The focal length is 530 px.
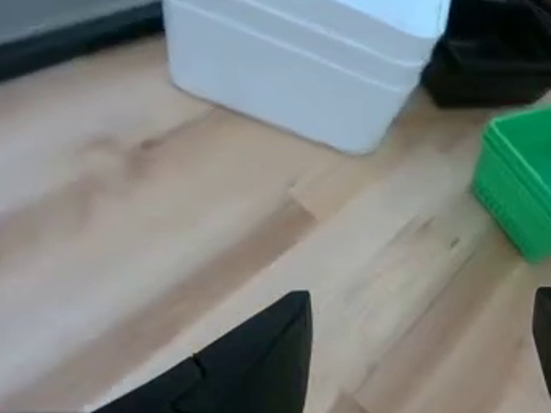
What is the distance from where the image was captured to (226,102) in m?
0.435

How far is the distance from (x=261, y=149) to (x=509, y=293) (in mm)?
224

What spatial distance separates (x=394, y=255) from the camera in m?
0.382

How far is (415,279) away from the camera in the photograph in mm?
373

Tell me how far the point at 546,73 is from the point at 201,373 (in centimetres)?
52.1

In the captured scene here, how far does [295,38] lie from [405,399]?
0.250 meters

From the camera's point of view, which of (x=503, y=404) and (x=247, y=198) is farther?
(x=247, y=198)

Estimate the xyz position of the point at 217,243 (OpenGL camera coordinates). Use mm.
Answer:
(-36, -25, -361)

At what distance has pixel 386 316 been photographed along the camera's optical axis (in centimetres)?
34.9

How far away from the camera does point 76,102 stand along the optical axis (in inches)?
16.32

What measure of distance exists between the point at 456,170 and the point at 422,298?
146 mm

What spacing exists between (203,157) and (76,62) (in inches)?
5.03

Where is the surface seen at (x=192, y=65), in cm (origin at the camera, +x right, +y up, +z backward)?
(-6.0, 10.6, -41.7)

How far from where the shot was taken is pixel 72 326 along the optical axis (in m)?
0.312

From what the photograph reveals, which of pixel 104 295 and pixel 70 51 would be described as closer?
pixel 104 295

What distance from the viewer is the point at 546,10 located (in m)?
0.676

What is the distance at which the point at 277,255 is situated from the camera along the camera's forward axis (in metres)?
0.364

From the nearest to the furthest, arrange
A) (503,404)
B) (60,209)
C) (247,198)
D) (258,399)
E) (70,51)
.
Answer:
1. (258,399)
2. (503,404)
3. (60,209)
4. (247,198)
5. (70,51)

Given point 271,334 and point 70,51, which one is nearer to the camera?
point 271,334

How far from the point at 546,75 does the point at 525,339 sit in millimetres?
278

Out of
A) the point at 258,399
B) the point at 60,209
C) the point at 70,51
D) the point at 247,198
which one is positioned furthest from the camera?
the point at 70,51

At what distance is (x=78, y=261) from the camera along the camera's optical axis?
337 millimetres

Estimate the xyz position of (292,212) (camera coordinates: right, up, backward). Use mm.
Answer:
(14, -5, -389)
